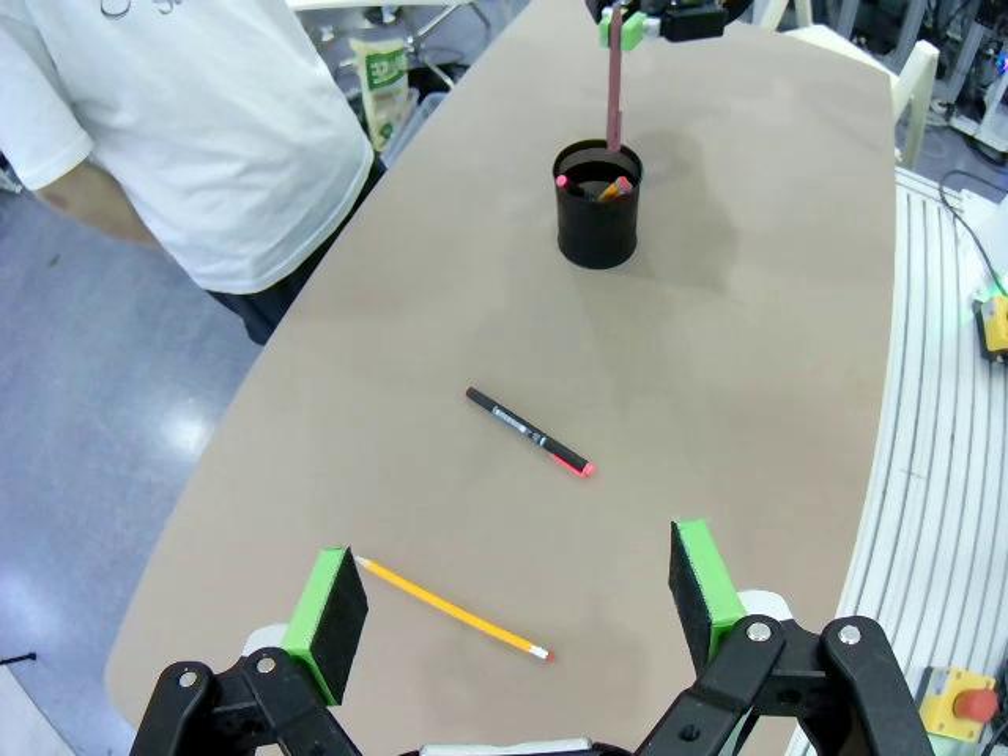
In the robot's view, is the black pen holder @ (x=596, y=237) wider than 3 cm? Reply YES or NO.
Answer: YES
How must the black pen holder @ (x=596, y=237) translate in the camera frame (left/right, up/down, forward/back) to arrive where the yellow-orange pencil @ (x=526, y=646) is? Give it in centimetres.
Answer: Left by 6.8 cm, down by 34.3 cm, back by 10.4 cm
